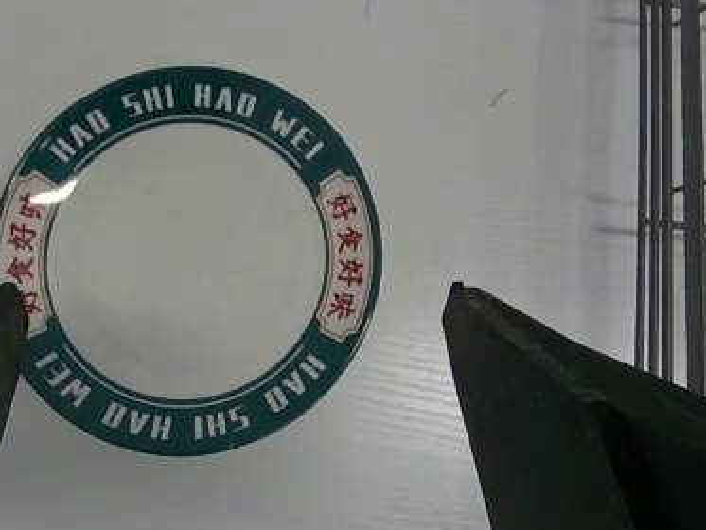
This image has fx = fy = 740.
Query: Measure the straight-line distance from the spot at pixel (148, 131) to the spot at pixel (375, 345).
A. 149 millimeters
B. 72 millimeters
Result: A
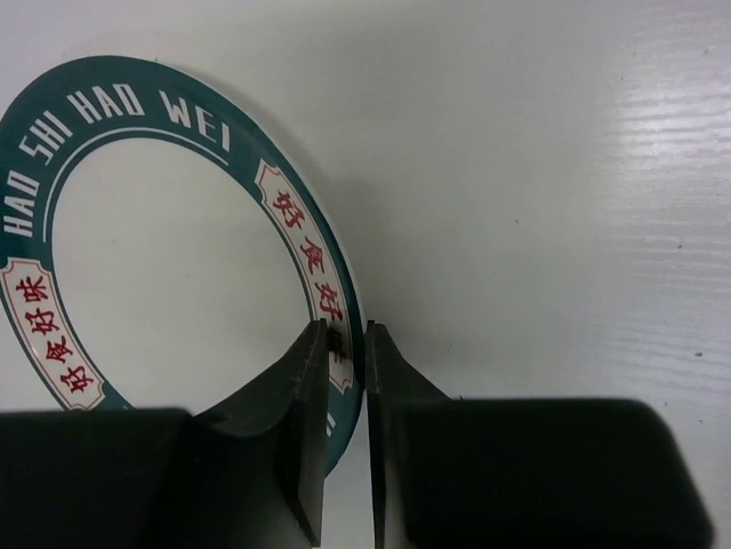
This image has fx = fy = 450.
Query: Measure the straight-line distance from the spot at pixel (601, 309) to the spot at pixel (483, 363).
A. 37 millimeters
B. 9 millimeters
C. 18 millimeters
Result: A
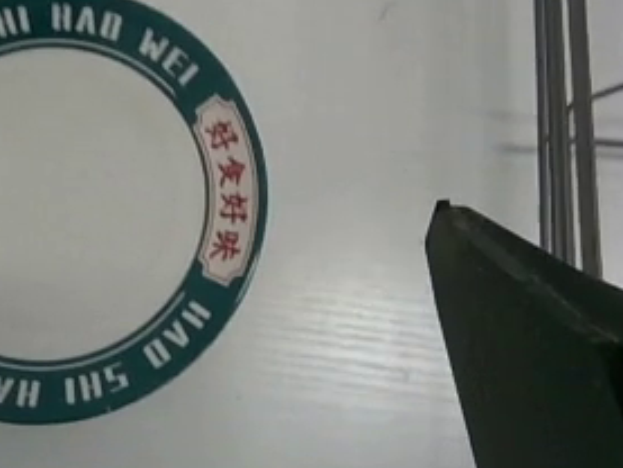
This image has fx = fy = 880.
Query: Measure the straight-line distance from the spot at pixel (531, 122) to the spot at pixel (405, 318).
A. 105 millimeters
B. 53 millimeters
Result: A
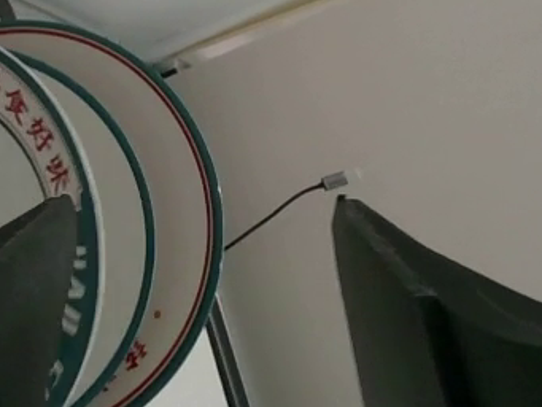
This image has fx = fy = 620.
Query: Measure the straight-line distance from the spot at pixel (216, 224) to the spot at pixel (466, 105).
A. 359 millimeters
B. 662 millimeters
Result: B
